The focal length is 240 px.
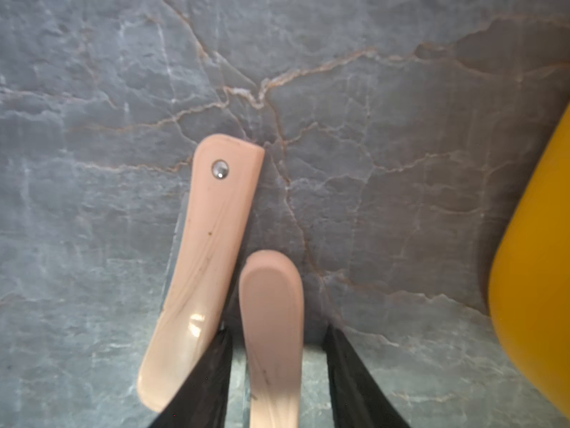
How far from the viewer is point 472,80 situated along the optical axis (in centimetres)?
8.1

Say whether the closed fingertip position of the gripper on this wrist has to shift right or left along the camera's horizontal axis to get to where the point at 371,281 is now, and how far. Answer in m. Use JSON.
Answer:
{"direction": "right", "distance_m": 0.035}

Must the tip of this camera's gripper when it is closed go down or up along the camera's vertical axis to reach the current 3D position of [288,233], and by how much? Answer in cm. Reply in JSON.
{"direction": "up", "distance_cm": 4.2}

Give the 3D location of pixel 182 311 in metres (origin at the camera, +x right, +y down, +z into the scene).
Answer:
(-0.037, 0.033, 0.085)

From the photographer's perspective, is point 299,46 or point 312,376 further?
point 312,376

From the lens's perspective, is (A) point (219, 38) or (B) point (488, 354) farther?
(B) point (488, 354)

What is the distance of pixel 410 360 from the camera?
0.097 m

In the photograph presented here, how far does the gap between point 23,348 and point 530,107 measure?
0.666ft

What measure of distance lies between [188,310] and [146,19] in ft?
0.298

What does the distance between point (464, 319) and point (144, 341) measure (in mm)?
124

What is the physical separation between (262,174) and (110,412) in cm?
11.1

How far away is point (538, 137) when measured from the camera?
8.5 centimetres

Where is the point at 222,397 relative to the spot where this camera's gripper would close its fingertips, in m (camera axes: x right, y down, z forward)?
(-0.019, 0.011, -0.012)

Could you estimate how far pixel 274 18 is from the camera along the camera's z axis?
0.075 m

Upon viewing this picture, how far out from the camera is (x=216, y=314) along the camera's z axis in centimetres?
8.6

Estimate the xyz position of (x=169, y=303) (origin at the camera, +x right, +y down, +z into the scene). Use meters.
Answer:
(-0.041, 0.030, 0.084)

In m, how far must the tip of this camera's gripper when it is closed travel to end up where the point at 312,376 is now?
0.018

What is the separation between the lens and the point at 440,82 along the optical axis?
8.0 cm

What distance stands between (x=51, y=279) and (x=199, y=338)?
6.0 cm

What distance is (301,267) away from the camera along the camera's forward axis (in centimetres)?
8.9

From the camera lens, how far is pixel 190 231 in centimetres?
8.2

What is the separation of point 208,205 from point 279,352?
5.3 centimetres

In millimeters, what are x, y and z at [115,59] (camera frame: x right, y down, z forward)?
(-55, -47, 75)

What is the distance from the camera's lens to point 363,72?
0.079 metres
